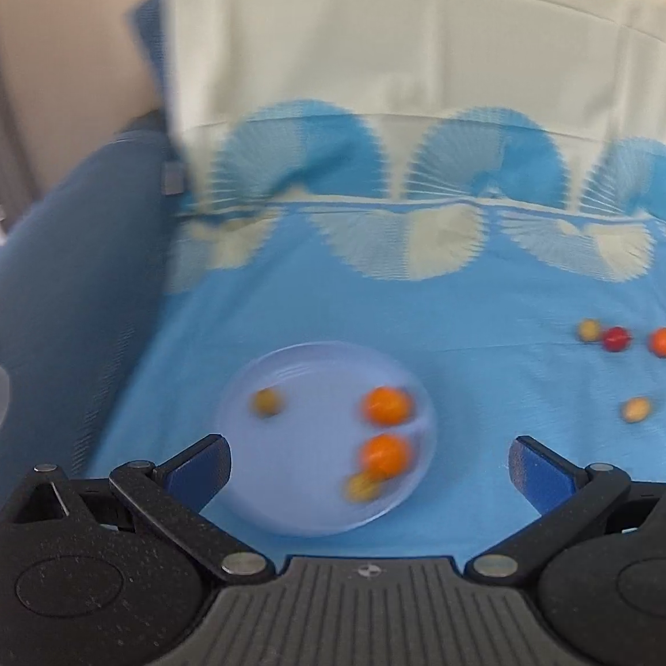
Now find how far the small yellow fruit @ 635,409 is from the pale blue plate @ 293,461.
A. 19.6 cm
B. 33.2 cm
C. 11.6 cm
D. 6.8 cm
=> B
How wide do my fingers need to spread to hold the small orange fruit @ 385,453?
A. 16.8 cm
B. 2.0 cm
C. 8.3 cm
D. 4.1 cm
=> D
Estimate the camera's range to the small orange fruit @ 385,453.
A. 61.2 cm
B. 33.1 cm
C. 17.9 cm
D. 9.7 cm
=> B
